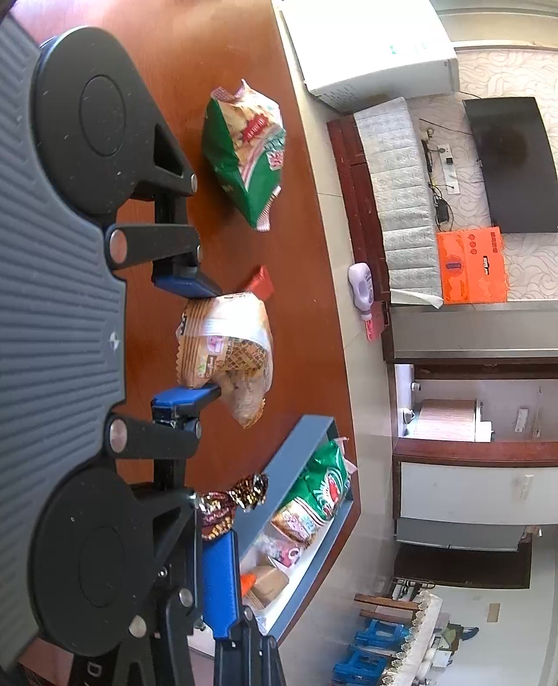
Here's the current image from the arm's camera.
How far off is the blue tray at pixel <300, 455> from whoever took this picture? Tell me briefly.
Maybe 32.4 centimetres.
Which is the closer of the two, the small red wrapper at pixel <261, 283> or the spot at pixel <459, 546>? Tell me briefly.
Should be the small red wrapper at pixel <261, 283>.
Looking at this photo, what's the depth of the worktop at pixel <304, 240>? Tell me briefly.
The camera is 39.7 centimetres from the worktop at pixel <304, 240>.
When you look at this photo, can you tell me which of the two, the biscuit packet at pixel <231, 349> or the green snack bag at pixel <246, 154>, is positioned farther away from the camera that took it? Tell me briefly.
The green snack bag, I'd say.
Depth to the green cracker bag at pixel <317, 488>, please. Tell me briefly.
Maybe 31.1 centimetres.
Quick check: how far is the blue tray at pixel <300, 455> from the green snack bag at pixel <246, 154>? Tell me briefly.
Just about 29.2 centimetres.
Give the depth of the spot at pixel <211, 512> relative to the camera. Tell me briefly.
Maybe 12.8 centimetres.
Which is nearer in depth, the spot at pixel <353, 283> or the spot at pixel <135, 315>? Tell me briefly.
Pretty sure it's the spot at pixel <135, 315>.
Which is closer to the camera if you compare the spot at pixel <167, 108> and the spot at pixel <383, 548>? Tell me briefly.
The nearer one is the spot at pixel <167, 108>.
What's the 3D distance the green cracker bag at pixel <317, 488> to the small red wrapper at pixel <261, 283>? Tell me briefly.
My estimate is 21.9 centimetres.
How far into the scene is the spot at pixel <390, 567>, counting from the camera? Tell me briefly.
The depth is 324.7 centimetres.
